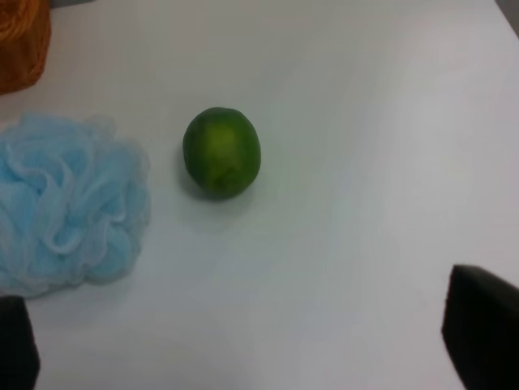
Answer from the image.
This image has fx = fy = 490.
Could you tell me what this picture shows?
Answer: A rounded green object that looks like a fruit sits on a pale tabletop beside a ruffled light blue mesh puff, with part of a brown object in the corner and dark gripper tips at the lower edges.
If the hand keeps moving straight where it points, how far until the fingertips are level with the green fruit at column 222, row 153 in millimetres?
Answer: 184
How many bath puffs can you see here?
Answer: Just one
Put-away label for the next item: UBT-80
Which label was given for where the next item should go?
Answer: The next item should go to UBT-80.
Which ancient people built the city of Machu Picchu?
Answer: Machu Picchu was built by the Inca.
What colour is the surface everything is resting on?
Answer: White
